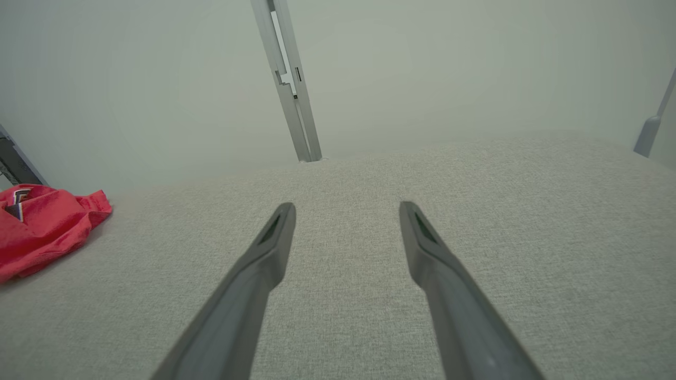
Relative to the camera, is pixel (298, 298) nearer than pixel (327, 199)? yes
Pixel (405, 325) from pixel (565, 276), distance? ~5.4 inches
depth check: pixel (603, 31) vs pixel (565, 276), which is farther pixel (603, 31)
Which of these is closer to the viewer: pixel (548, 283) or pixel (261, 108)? pixel (548, 283)
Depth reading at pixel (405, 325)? ~7.6 inches
